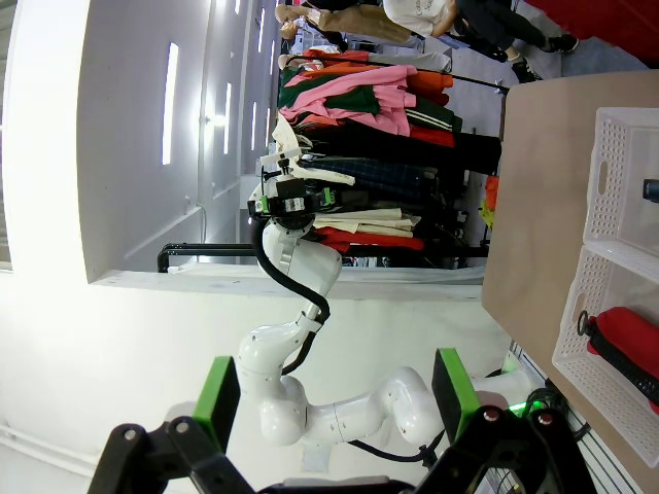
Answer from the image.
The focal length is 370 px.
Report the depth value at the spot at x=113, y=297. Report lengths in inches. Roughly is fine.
Approx. 55 in
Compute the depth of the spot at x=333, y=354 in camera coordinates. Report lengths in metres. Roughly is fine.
Approx. 1.55 m
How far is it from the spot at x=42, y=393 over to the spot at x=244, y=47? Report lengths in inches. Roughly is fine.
Approx. 187 in
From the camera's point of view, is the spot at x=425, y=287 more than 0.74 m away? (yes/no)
Yes
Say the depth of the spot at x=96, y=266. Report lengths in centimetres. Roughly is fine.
Approx. 155 cm
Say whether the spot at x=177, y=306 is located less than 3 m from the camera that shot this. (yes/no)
Yes
